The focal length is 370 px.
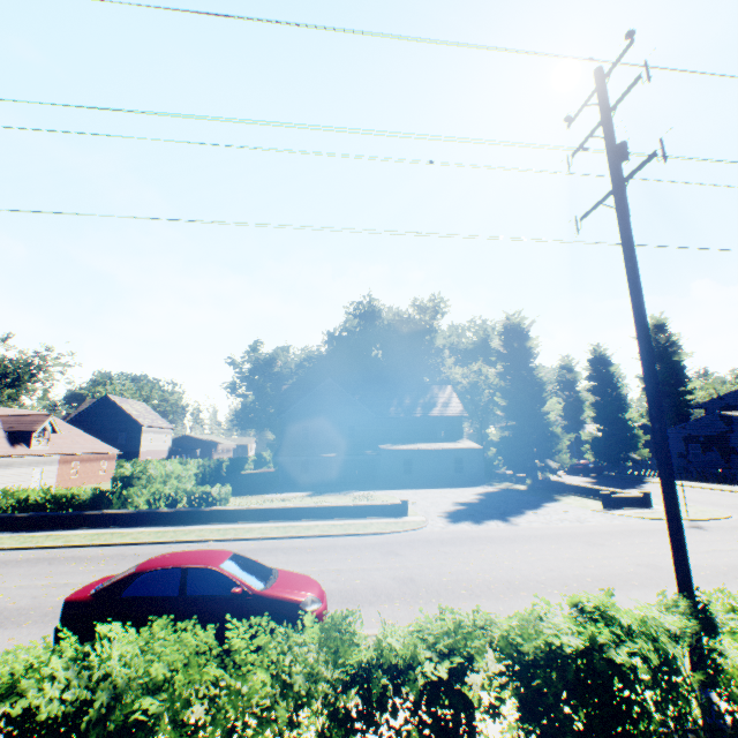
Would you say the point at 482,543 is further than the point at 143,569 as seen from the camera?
Yes

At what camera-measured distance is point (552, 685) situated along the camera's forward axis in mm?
4086

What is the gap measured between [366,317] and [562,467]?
37154 mm

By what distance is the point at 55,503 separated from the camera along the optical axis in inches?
742

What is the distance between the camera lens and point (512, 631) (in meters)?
4.20

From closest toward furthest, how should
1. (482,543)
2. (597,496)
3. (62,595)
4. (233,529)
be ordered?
(62,595) → (482,543) → (233,529) → (597,496)

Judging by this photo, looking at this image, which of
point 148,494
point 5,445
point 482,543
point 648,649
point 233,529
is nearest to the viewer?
point 648,649

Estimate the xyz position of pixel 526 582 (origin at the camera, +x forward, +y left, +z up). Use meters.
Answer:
(10.49, -4.48, -6.08)

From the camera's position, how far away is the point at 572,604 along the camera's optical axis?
5.09 m

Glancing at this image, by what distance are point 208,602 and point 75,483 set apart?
42.0m

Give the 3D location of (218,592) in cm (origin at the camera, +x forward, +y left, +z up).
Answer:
(709, 289, -428)

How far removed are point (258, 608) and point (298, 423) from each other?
109ft

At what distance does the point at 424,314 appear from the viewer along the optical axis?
5588 centimetres

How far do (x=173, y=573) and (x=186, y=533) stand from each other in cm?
1095

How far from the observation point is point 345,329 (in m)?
66.4

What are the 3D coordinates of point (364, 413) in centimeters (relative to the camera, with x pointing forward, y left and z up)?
(4091, 45, -492)

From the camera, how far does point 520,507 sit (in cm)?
2245

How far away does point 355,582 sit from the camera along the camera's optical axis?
10.7 m

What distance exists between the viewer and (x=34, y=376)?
51.7m

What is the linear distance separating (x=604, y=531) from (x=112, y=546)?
2095 cm

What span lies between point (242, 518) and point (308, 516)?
335 centimetres

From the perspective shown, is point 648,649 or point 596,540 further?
point 596,540
